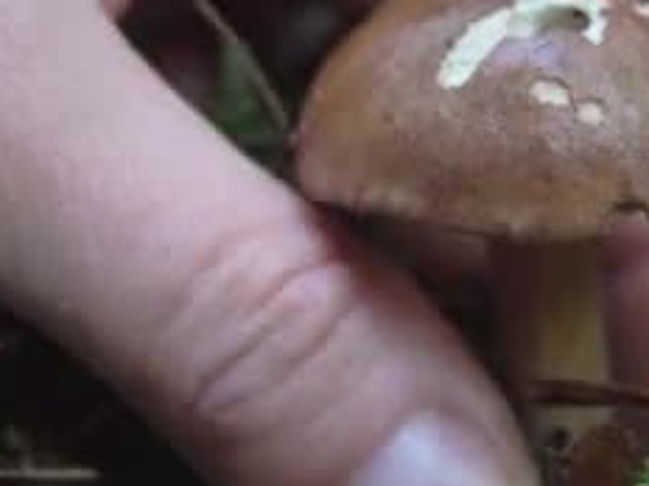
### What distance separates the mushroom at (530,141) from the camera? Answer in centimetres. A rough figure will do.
That's 22 centimetres.

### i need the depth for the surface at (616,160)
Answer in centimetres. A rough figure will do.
22 centimetres.

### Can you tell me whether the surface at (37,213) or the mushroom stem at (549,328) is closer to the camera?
Closer: the surface at (37,213)

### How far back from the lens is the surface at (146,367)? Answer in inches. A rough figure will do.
It's 9 inches away.

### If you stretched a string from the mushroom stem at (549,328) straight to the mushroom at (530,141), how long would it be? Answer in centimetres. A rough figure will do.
About 4 centimetres.

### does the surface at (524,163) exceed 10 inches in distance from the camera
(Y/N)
N.

